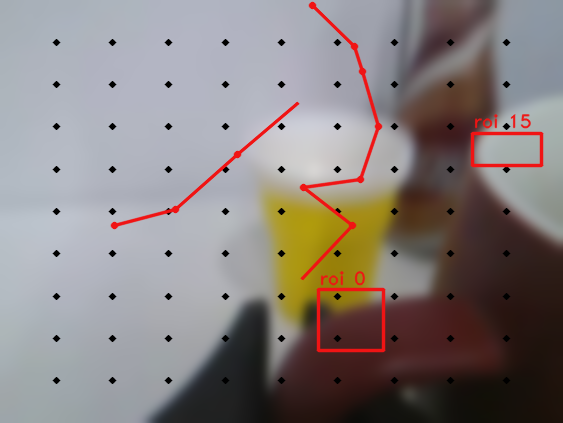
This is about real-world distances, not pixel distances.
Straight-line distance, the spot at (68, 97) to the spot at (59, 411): 186 millimeters.
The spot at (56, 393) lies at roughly 205 millimeters from the camera.
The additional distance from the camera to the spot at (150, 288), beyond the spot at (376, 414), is 189 millimeters.
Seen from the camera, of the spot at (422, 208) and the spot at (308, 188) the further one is the spot at (422, 208).
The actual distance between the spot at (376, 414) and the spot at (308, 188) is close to 115 millimeters.
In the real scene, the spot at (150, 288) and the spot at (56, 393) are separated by 70 millimeters, point to point.
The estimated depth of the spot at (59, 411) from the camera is 197 millimeters.
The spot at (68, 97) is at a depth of 298 millimeters.
